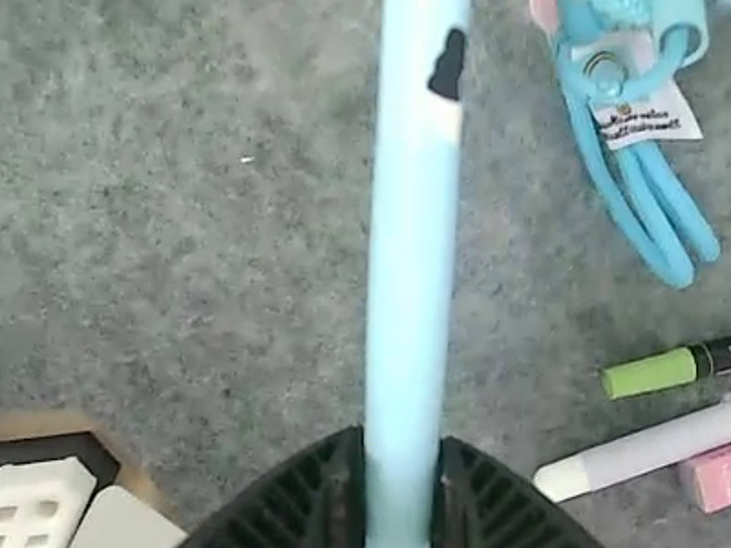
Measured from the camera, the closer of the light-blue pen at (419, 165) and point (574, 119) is the light-blue pen at (419, 165).
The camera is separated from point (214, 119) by 8 in.
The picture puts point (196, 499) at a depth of 9 in.
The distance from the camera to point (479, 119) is 9 in.
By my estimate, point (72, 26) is 8 in from the camera.
